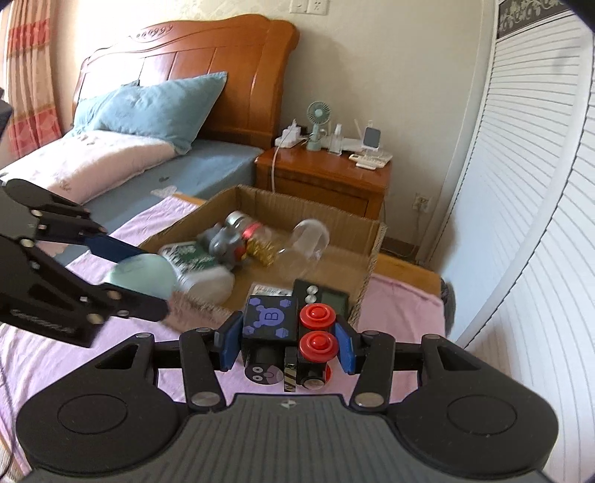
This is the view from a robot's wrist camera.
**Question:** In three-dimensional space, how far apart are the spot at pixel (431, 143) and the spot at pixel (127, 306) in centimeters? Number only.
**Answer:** 127.1

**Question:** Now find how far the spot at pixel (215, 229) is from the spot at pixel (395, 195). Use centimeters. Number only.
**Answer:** 109.9

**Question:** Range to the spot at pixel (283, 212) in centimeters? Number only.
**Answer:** 44.2

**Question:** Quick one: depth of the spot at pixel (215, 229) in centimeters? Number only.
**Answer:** 36.6

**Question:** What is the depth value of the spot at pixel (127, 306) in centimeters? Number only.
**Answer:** 14.3

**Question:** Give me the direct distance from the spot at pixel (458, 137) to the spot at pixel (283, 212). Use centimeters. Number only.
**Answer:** 102.5

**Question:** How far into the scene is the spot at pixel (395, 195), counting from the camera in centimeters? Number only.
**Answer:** 124.2

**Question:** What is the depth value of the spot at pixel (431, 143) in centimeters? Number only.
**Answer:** 104.1

